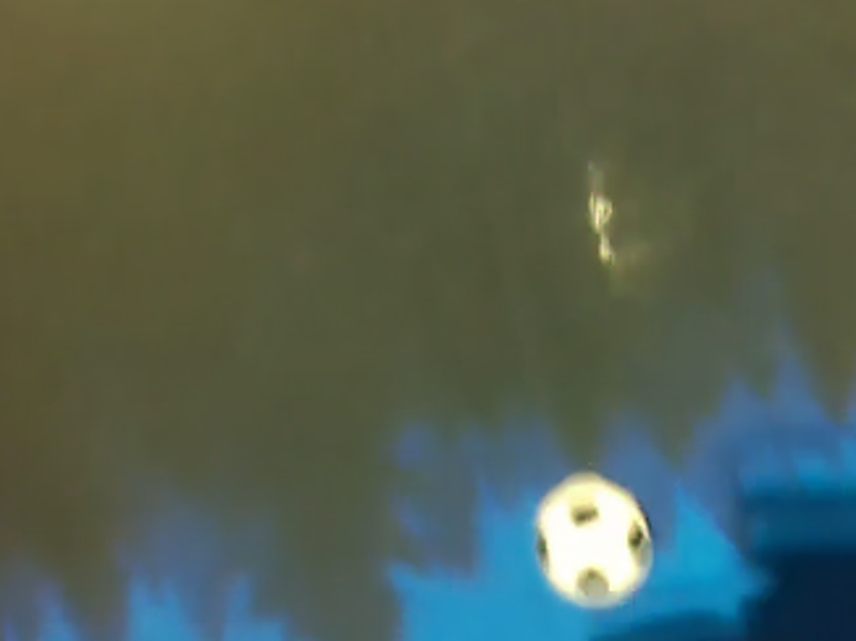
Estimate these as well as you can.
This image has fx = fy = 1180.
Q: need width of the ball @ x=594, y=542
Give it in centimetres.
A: About 3.5 cm, judging by the image.
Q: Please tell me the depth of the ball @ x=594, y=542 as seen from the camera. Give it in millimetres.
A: It's roughly 355 mm from the lens.
